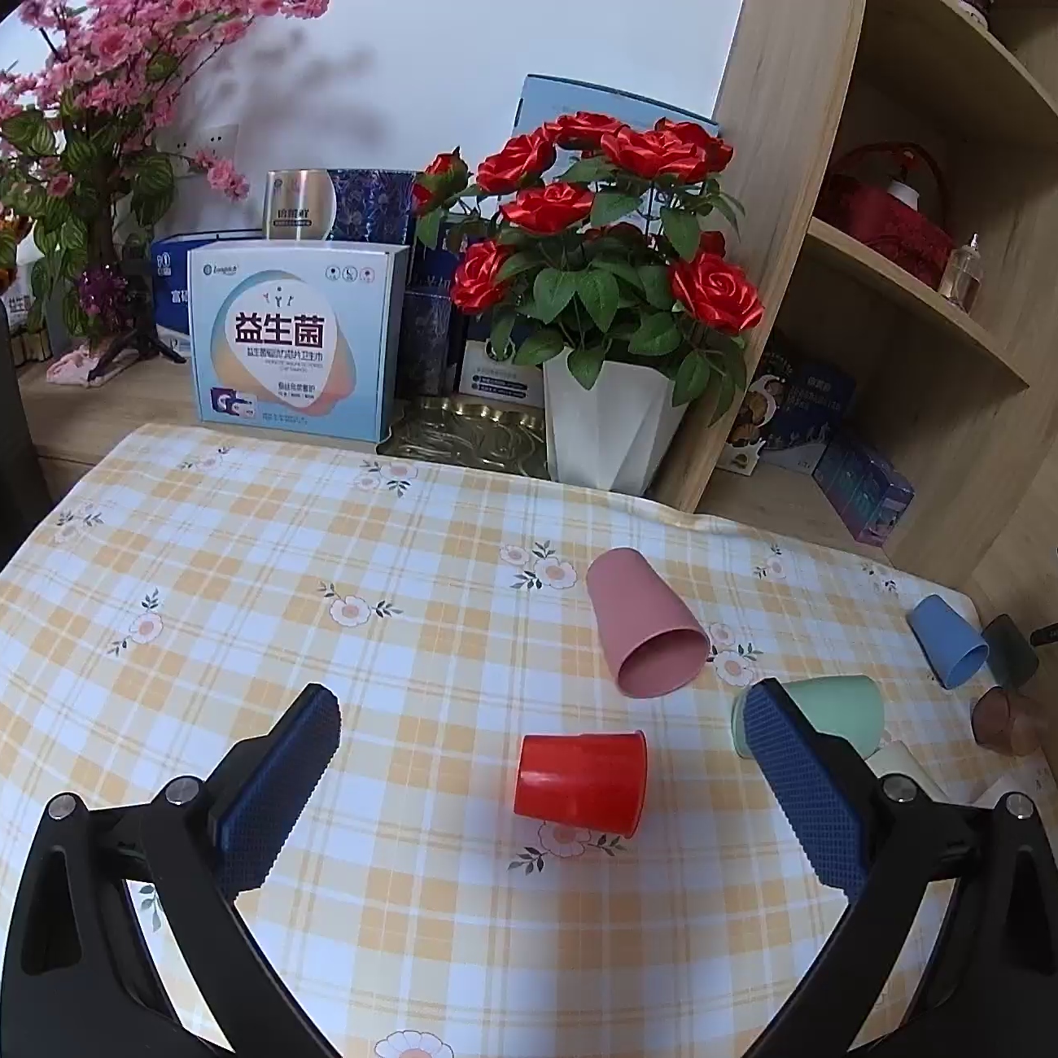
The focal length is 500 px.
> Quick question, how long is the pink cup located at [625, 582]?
The overall length of the pink cup located at [625, 582] works out to 4.7 inches.
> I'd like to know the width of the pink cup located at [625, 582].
The estimated width of the pink cup located at [625, 582] is 2.5 inches.
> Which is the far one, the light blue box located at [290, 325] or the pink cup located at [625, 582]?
As for the light blue box located at [290, 325] and the pink cup located at [625, 582], the farther away is the light blue box.
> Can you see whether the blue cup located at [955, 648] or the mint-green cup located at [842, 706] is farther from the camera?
Of the blue cup located at [955, 648] and the mint-green cup located at [842, 706], the one farther from the camera is the blue cup.
